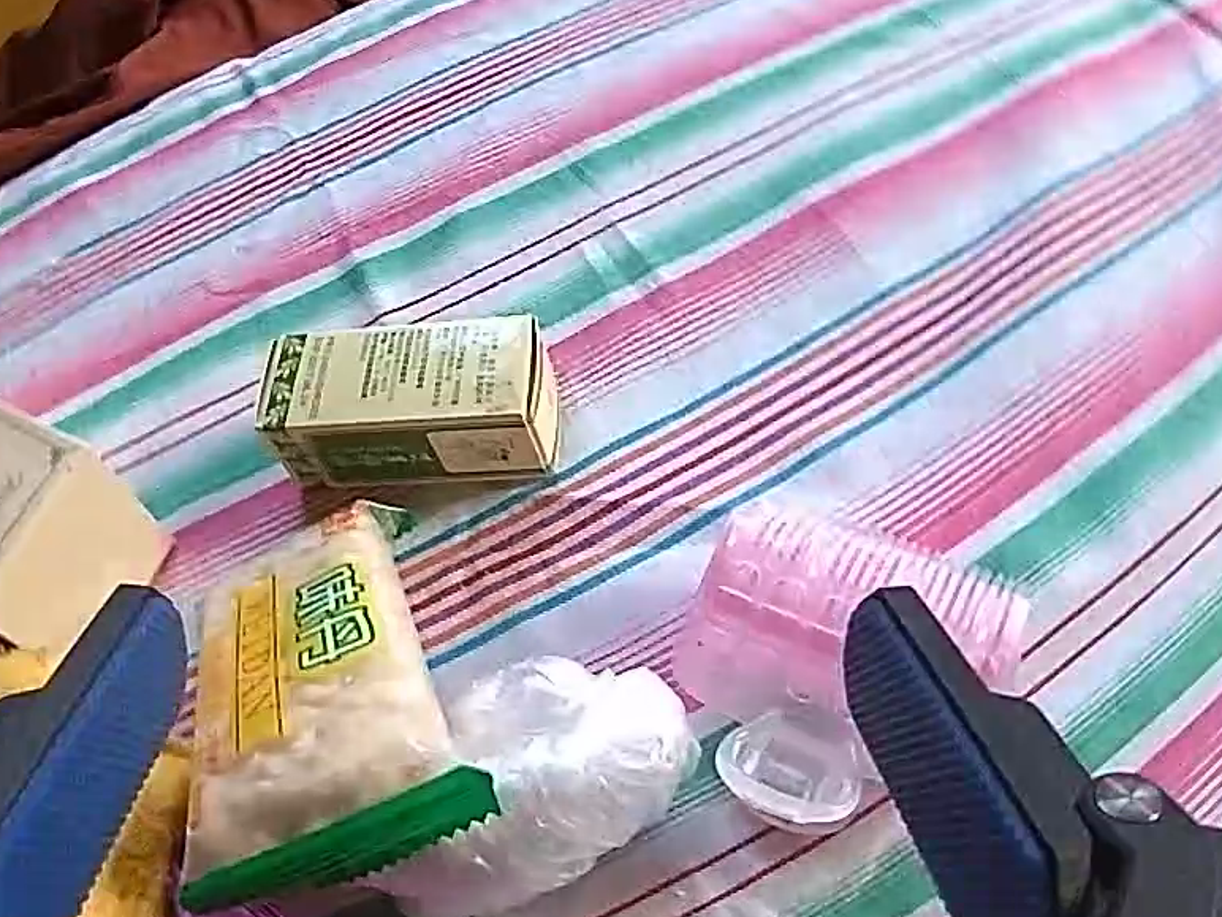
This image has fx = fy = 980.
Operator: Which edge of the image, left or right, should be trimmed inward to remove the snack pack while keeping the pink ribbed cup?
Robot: Left.
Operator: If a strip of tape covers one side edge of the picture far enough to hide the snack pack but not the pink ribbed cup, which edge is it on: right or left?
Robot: Left.
